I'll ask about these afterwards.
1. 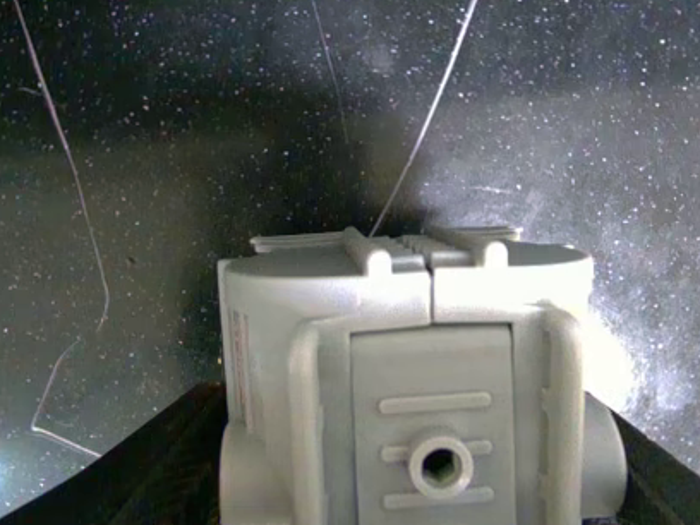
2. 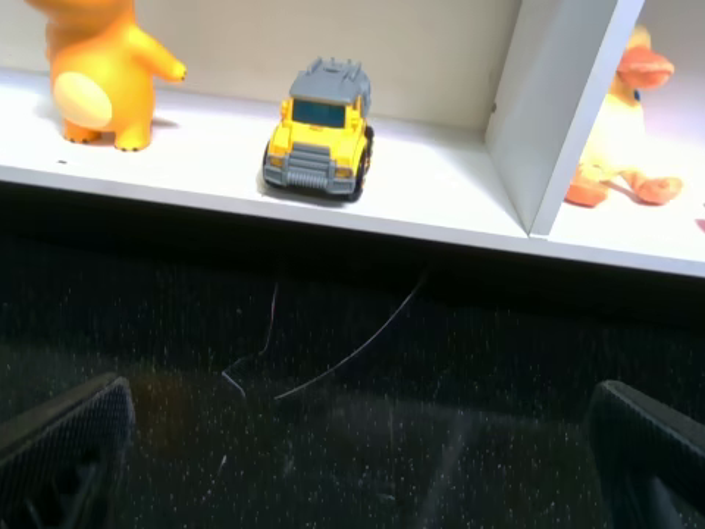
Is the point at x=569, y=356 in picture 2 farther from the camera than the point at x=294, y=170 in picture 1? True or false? True
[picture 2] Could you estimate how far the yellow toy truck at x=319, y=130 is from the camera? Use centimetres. 27.8 cm
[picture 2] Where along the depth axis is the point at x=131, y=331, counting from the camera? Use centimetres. 31.3 cm
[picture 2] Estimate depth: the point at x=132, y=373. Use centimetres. 28.4 cm
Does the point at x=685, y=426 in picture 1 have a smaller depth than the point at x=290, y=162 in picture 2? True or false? True
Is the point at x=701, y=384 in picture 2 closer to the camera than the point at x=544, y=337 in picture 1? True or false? False
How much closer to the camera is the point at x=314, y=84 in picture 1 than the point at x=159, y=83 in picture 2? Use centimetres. 33.7 cm
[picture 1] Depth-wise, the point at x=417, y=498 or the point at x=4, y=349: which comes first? The point at x=417, y=498
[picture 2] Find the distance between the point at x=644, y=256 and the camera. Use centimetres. 30.0 cm
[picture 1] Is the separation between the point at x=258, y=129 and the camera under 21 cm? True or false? True
